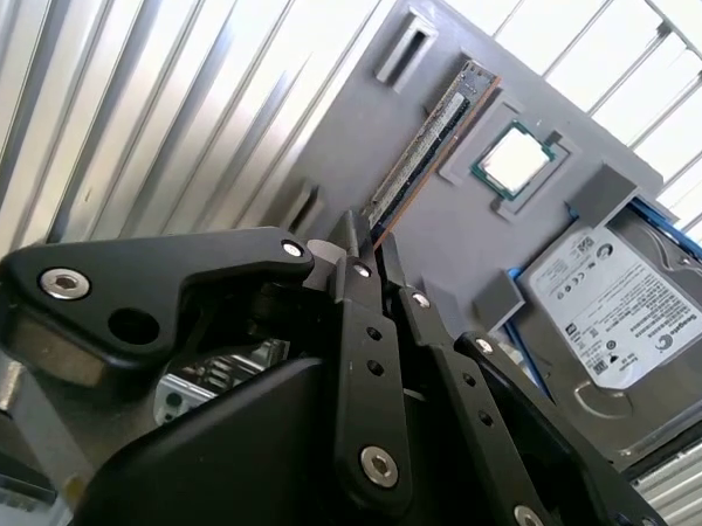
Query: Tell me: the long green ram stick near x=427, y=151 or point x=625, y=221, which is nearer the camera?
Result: the long green ram stick near x=427, y=151
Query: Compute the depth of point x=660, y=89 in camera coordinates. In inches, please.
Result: 10.7 inches
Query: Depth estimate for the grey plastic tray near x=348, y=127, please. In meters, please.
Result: 0.273 meters
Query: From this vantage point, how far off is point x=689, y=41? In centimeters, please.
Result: 25.9 centimeters
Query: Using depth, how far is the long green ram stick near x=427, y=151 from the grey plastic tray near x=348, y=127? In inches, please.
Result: 5.8 inches
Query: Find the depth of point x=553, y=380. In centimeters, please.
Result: 25.8 centimeters
